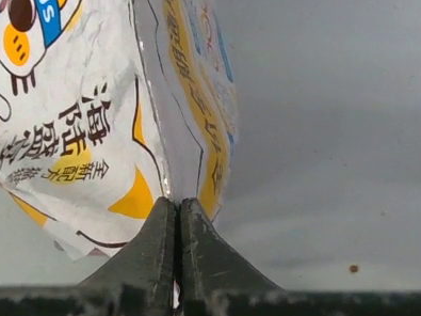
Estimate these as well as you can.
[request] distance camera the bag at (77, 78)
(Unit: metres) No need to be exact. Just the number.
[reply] 0.20
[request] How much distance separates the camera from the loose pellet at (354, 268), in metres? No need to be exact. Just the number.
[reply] 0.43
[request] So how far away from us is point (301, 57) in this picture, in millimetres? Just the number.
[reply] 460
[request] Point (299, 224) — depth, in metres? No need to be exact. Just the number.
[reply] 0.43
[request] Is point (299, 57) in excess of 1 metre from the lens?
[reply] no
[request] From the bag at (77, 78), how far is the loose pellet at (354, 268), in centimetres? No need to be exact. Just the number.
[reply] 33
